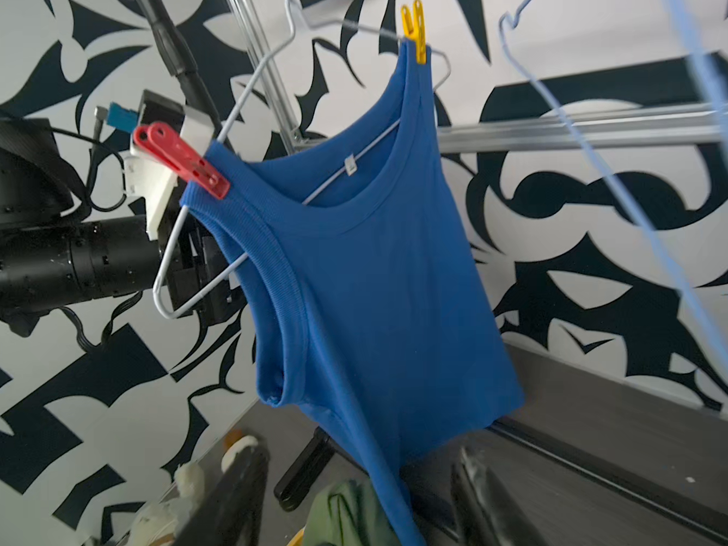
Query: How deep is the red clothespin at (158, 139) relative to the fingertips, in the gripper's pointing direction in centimeters? Number only.
Result: 17.4
Query: vertical gripper-frame offset to the red clothespin at (158, 139) in centimeters? Number only. Count up as positive.
Result: 4.5
Query: left/right distance from the fingertips to the red clothespin at (158, 139)
(in centimeters) Number only. Use signs: + is left.
Result: 13.6
